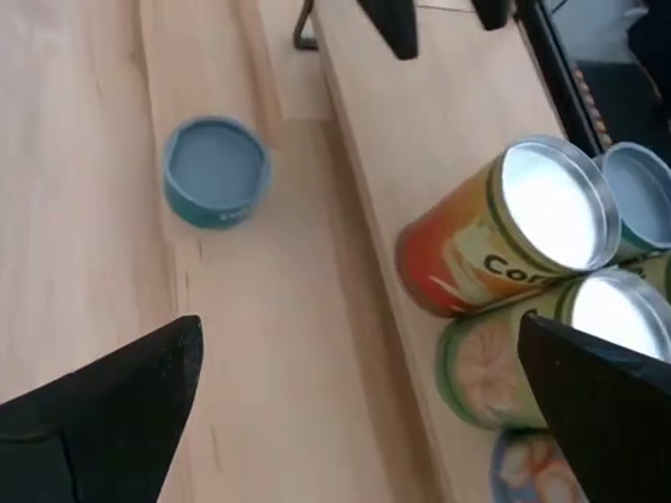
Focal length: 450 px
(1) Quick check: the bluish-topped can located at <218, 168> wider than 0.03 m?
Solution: yes
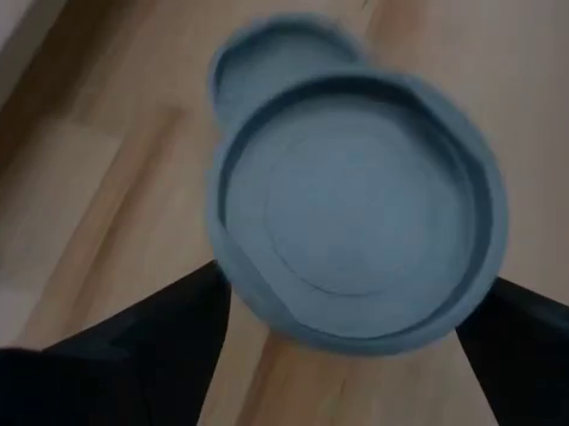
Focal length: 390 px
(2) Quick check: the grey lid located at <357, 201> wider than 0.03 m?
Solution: yes
